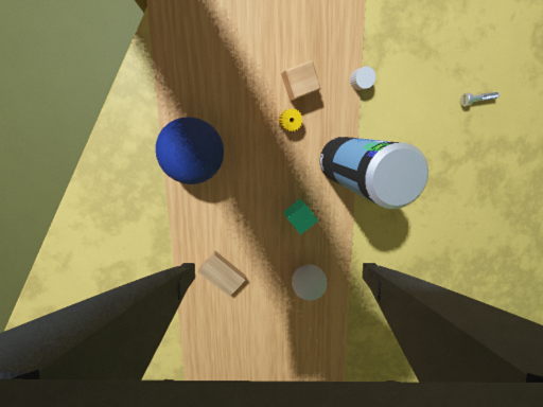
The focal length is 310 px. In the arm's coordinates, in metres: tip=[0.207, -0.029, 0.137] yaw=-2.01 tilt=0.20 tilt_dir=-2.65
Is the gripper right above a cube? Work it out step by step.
Cube: pixel (300, 216)
Going straight down, the gripper lands at: (248, 185)
Error right in the image ≈ 0.057 m
Error up in the image ≈ -0.034 m
Image right, in the arm's axes = (cos(yaw), sin(yaw)) = (cos(-2.01), sin(-2.01)) = (-0.425, -0.905)
Image up, in the arm's axes = (-sin(yaw), cos(yaw)) = (0.905, -0.425)
Move = error right × image right + error up × image up = 0.057 × (-0.425, -0.905) + (-0.034) × (0.905, -0.425) = (-0.055, -0.037) m
Target = tip + move = (0.207, -0.029) + (-0.055, -0.037) = (0.152, -0.066) m
Length of the move = √((-0.055)² + (-0.037)²) = 0.066 m
Lined up (within 0.02 m)? 0.066 ≥ 0.02, so no
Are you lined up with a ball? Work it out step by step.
Ball: pixel (189, 151)
Going straight down, the gripper lands at: (248, 185)
Error right in the image ≈ -0.057 m
Error up in the image ≈ 0.046 m
Image right, in the arm's axes = (cos(yaw), sin(yaw)) = (cos(-2.01), sin(-2.01)) = (-0.425, -0.905)
Image up, in the arm's axes = (-sin(yaw), cos(yaw)) = (0.905, -0.425)
Move = error right × image right + error up × image up = -0.057 × (-0.425, -0.905) + 0.046 × (0.905, -0.425) = (0.066, 0.032) m
Target = tip + move = (0.207, -0.029) + (0.066, 0.032) = (0.273, 0.003) m
Length of the move = √(0.066² + 0.032²) = 0.073 m
Lined up (within 0.02 m)? 0.073 ≥ 0.02, so no
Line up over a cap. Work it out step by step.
Cap: pixel (363, 78)
Going straight down, the gripper lands at: (248, 185)
Error right in the image ≈ 0.125 m
Error up in the image ≈ 0.114 m
Image right, in the arm's axes = (cos(yaw), sin(yaw)) = (cos(-2.01), sin(-2.01)) = (-0.425, -0.905)
Image up, in the arm's axes = (-sin(yaw), cos(yaw)) = (0.905, -0.425)
Move = error right × image right + error up × image up = 0.125 × (-0.425, -0.905) + 0.114 × (0.905, -0.425) = (0.050, -0.162) m
Target = tip + move = (0.207, -0.029) + (0.050, -0.162) = (0.257, -0.191) m
Length of the move = √(0.050² + (-0.162)²) = 0.170 m
Lined up before the move (within 0.02 m)? 0.170 ≥ 0.02, so no
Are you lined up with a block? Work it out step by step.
Block: pixel (222, 273)
Going straight down, the gripper lands at: (248, 185)
Error right in the image ≈ -0.036 m
Error up in the image ≈ -0.103 m
Image right, in the arm's axes = (cos(yaw), sin(yaw)) = (cos(-2.01), sin(-2.01)) = (-0.425, -0.905)
Image up, in the arm's axes = (-sin(yaw), cos(yaw)) = (0.905, -0.425)
Move = error right × image right + error up × image up = -0.036 × (-0.425, -0.905) + (-0.103) × (0.905, -0.425) = (-0.078, 0.076) m
Target = tip + move = (0.207, -0.029) + (-0.078, 0.076) = (0.129, 0.047) m
Length of the move = √((-0.078)² + 0.076²) = 0.109 m
Lined up (within 0.02 m)? 0.109 ≥ 0.02, so no
